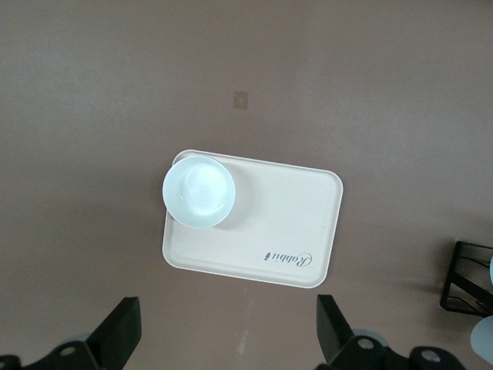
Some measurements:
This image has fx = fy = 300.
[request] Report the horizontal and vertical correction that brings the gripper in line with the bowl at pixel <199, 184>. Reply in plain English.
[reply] 7.7 cm to the left and 3.7 cm up should do it.
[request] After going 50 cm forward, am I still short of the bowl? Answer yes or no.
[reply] No
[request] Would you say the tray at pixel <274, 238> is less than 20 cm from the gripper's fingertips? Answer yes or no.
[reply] No
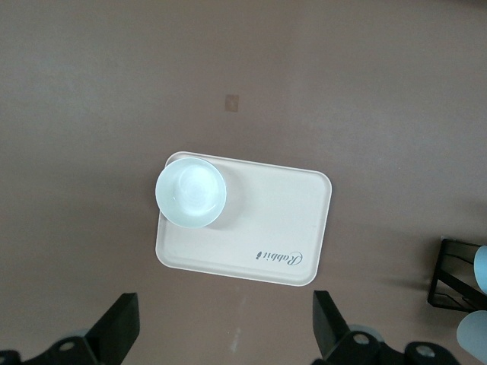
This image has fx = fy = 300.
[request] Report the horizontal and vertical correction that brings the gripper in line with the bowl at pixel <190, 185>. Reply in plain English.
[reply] 8.9 cm to the left and 3.0 cm up should do it.
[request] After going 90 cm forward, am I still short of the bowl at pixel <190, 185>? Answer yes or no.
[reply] No
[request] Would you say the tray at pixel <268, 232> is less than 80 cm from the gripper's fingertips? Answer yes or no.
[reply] Yes
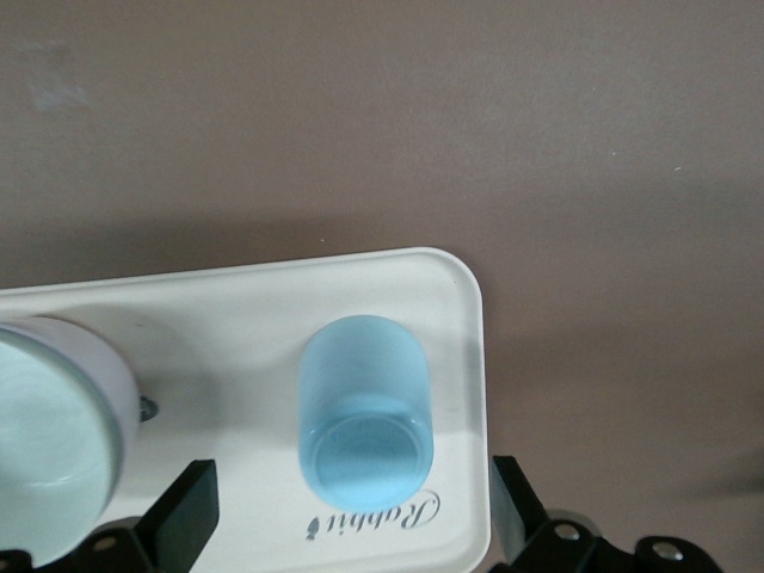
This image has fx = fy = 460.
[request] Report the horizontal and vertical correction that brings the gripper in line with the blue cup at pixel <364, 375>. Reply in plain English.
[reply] 0.1 cm to the right and 2.2 cm up should do it.
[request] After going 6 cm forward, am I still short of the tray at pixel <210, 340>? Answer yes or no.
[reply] Yes
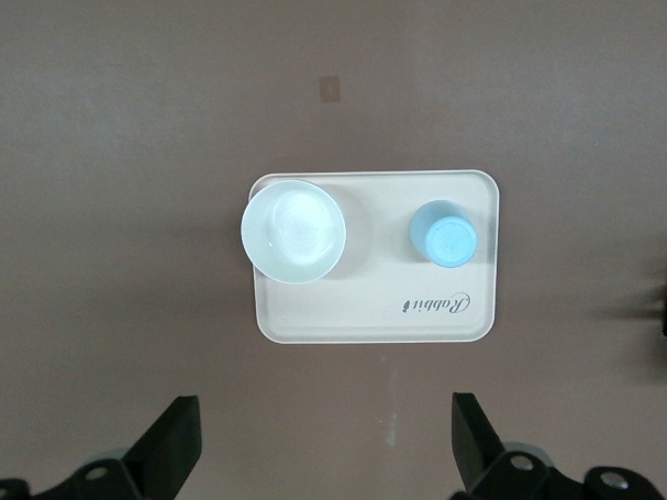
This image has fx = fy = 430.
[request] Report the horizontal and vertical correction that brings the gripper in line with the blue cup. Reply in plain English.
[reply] 10.3 cm to the right and 4.5 cm up should do it.
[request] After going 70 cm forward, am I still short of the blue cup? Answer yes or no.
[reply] No
